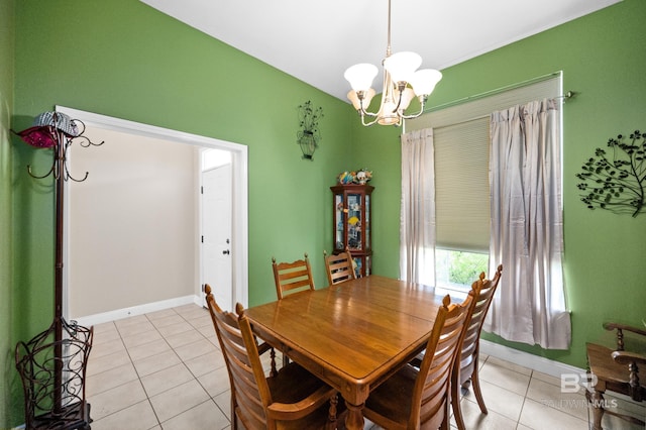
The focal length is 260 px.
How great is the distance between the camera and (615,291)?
6.55 ft

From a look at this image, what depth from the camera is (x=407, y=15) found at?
2.13 m

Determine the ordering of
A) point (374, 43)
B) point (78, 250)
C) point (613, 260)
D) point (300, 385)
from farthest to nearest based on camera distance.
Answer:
point (78, 250) → point (374, 43) → point (613, 260) → point (300, 385)

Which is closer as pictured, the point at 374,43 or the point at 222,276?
the point at 374,43

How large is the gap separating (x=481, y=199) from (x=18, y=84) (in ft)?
12.2

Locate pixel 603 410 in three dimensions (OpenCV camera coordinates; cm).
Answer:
(167, 116, 152)

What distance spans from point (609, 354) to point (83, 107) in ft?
13.4

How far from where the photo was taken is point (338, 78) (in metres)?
3.13

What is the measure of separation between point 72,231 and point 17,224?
1.98 m

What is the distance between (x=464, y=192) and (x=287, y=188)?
1977 millimetres

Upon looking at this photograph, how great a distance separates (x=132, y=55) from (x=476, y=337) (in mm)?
3253

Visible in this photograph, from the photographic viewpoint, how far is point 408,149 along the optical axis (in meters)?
3.10

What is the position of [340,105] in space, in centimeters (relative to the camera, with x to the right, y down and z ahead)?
(26, -159, 372)

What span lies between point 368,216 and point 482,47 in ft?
7.13

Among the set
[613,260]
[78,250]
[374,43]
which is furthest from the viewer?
[78,250]

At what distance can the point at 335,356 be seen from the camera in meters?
1.17

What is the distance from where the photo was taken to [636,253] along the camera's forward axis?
6.28 ft

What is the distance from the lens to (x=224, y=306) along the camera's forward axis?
11.1 ft

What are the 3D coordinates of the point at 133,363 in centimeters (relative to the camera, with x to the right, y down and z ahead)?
(-180, 142, 243)

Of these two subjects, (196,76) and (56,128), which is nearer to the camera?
(56,128)

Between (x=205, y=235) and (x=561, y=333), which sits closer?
(x=561, y=333)

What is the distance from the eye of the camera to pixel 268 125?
289cm

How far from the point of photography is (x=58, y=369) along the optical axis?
1.57m
